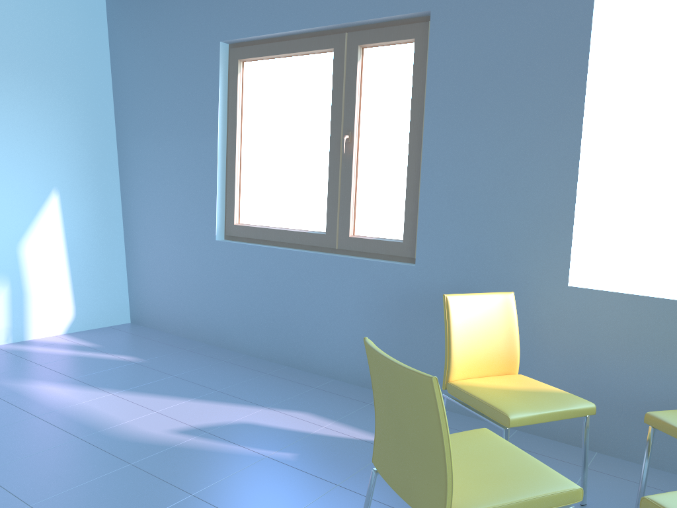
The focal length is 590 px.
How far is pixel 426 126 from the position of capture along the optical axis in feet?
9.60

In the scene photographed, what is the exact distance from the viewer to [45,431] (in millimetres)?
2520

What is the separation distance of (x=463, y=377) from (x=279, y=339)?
153 cm

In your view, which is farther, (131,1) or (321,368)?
(131,1)

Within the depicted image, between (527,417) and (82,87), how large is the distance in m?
3.76

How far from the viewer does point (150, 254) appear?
427 centimetres

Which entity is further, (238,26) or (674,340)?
(238,26)

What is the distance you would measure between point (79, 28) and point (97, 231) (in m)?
1.45

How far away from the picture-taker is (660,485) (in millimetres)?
2294

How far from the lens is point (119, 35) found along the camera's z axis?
430 cm

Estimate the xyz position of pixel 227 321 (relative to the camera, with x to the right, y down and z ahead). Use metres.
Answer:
(-0.73, 0.44, 3.85)

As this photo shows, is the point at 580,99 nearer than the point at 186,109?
Yes

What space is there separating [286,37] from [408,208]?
1321 millimetres

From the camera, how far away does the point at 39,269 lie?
12.8ft

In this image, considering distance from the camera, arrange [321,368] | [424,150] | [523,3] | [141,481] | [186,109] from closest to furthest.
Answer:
[141,481] < [523,3] < [424,150] < [321,368] < [186,109]

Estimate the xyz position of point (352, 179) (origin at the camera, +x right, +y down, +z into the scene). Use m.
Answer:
(0.08, -0.42, 3.27)

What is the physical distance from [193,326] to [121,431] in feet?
4.98

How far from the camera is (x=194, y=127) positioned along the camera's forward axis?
154 inches

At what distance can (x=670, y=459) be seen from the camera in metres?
2.40

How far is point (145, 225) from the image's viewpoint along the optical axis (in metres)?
4.27

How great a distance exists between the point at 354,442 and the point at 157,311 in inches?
88.0

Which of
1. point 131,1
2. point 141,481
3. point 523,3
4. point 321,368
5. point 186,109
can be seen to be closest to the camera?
point 141,481

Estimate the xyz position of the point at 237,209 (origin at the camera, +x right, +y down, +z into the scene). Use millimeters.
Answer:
(-662, -291, 3823)
